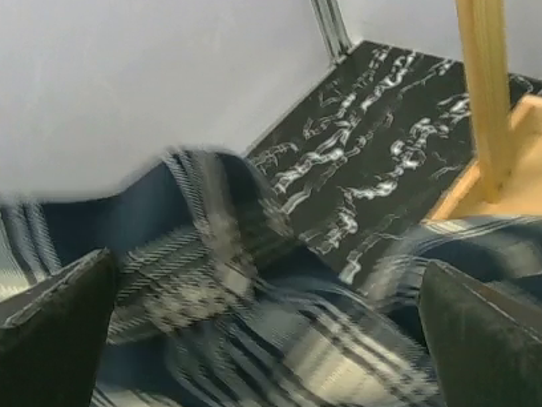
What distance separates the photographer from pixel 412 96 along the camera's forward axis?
790 millimetres

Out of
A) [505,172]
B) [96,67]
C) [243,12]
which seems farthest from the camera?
[243,12]

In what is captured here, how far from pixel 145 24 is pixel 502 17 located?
46.3 centimetres

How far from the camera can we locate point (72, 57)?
0.66 meters

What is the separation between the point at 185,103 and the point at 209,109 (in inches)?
1.83

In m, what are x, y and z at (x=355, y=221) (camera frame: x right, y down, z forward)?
(0.109, 0.023, 0.676)

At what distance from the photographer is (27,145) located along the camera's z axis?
2.191 ft

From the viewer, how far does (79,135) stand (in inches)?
27.87

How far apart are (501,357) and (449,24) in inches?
29.95

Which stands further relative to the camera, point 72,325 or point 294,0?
point 294,0

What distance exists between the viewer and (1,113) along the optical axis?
0.63m

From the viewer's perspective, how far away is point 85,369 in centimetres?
12.1

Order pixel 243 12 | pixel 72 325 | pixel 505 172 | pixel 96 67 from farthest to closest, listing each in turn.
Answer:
pixel 243 12 > pixel 96 67 > pixel 505 172 > pixel 72 325

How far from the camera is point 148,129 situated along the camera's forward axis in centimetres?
77.5

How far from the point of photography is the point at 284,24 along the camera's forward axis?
0.87 meters

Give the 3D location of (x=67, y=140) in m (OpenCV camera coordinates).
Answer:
(-0.275, -0.085, 0.699)

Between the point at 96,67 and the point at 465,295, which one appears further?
the point at 96,67

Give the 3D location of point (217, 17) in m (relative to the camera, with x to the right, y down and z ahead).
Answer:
(-0.081, -0.279, 0.781)

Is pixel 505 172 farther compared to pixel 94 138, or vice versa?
pixel 94 138

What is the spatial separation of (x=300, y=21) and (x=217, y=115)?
22.2 centimetres

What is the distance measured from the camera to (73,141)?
2.314ft

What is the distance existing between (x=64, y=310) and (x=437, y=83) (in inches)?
30.22
